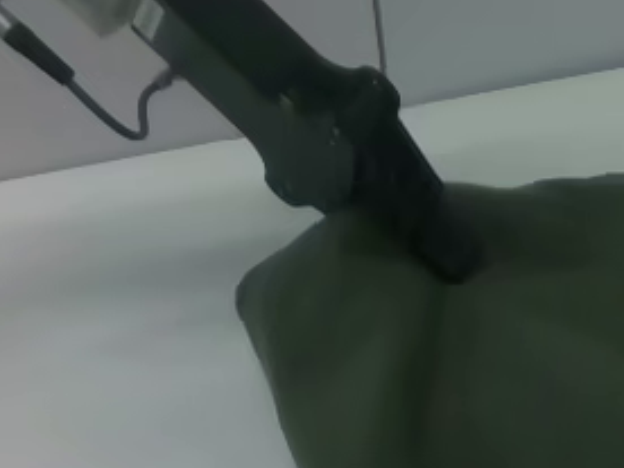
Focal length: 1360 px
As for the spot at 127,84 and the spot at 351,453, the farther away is the spot at 127,84.
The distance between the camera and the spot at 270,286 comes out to 55.7 cm.
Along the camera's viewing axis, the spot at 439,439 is 44.4 cm out.
